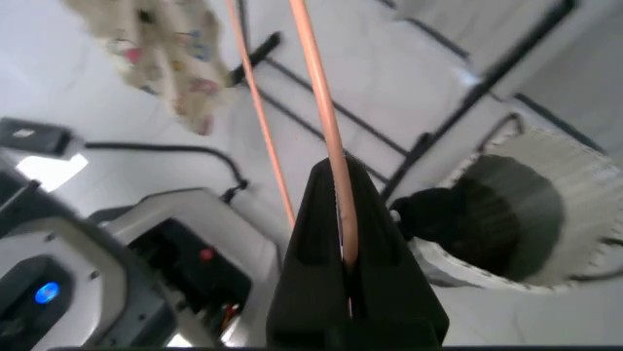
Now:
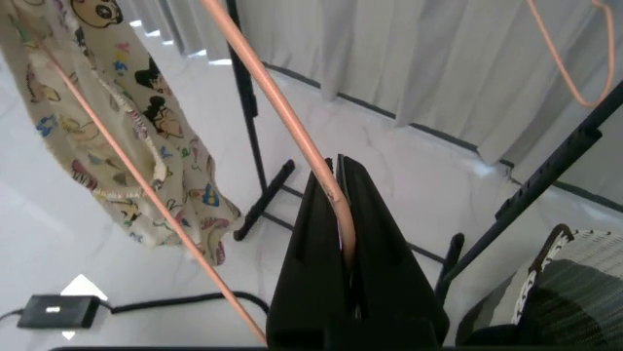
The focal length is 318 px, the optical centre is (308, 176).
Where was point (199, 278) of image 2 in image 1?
[171, 129]
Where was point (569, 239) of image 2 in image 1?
[519, 133]
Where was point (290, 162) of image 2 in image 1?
[279, 34]
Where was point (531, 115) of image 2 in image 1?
[530, 24]
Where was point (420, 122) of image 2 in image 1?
[419, 18]
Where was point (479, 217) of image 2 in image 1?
hidden
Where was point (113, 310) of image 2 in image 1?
[86, 144]
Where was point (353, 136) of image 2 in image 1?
[349, 20]
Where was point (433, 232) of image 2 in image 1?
[403, 126]
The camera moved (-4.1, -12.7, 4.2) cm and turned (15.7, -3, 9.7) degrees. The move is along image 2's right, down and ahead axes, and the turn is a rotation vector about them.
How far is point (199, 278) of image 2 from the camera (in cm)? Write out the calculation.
Match in image 1: (171, 129)
Lens distortion: small
Corrected for the turn = (171, 129) rotated by (-15.7, 3, -9.7) degrees = (191, 238)
Parallax in y = 238 − 278 = -40 px
Pixels from centre = 238 − 176 = 62 px
Depth = (focal length × move down − pixels from centre × move ahead) / parallax = (318 × (-12.7) − 62 × 4.2) / (-40) = (-4038.6 − 260.4) / (-40) = -4299 / (-40) = 107.5 cm
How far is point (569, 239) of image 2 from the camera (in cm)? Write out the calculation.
Match in image 1: (519, 133)
Lens distortion: too large to triangulate
Estimated depth ≈ 67.7 cm
